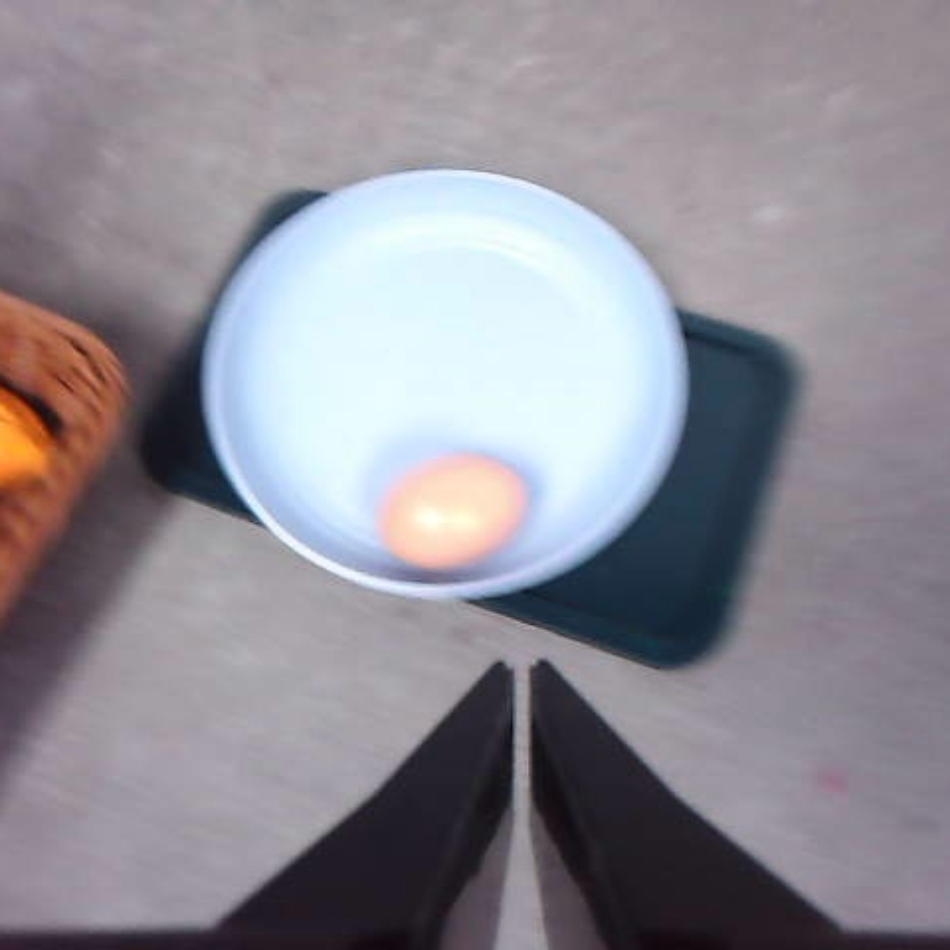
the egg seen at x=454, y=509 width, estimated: 4.3 cm
